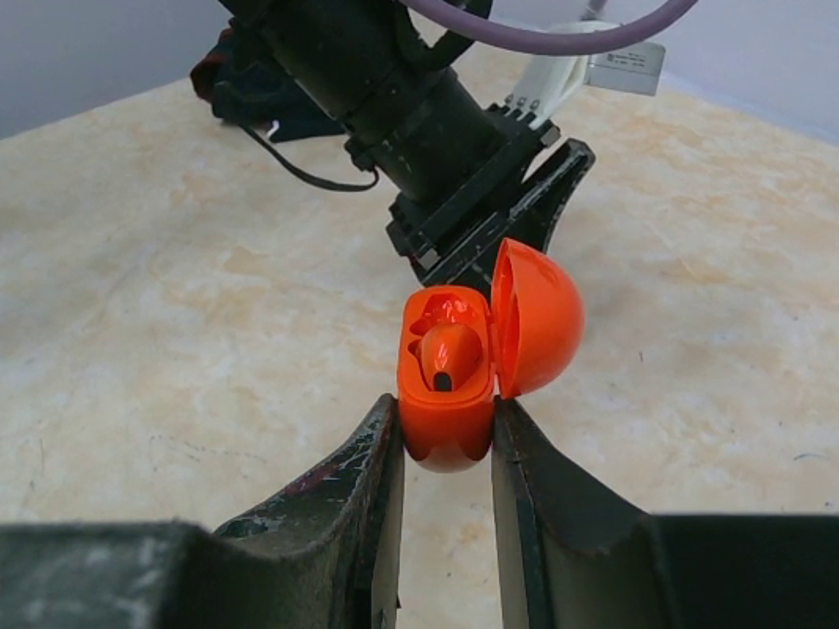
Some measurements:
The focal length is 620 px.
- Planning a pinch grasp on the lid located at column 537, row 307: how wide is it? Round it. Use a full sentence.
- Side to side, the width of the lid located at column 537, row 307 is about 2 cm.
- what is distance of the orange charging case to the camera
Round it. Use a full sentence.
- The orange charging case appears at a camera distance of 13 cm.
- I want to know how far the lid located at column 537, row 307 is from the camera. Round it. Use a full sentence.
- The z-distance from the camera to the lid located at column 537, row 307 is 12 cm.
